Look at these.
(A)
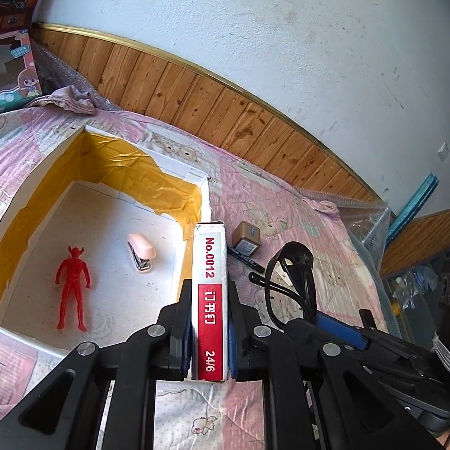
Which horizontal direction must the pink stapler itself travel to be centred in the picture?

right

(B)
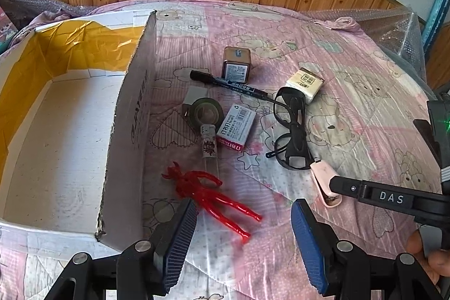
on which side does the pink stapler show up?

right

